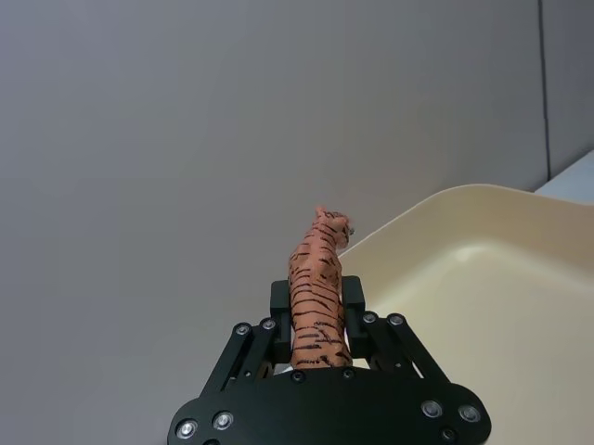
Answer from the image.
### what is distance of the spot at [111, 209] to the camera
Depth: 240 millimetres.

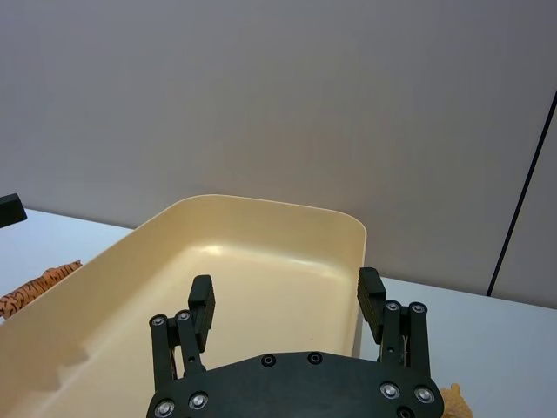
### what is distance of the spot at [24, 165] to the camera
Depth: 548 millimetres.

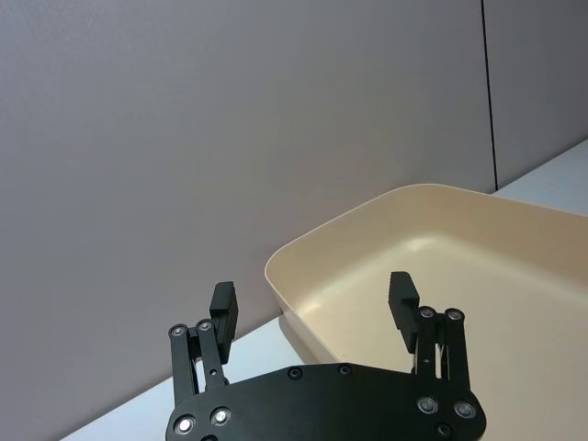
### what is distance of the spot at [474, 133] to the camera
Depth: 509 millimetres.

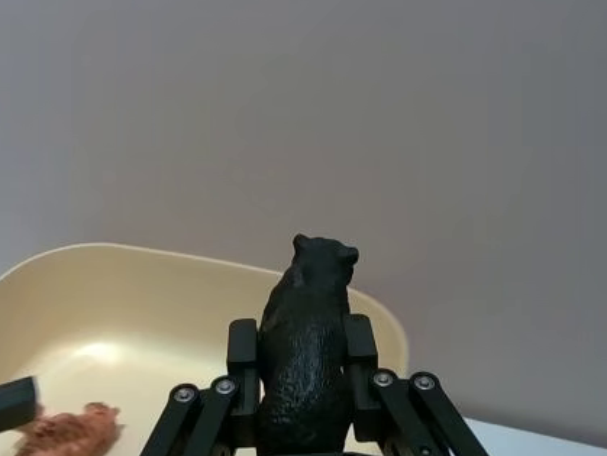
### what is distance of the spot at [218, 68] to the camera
Depth: 299 millimetres.

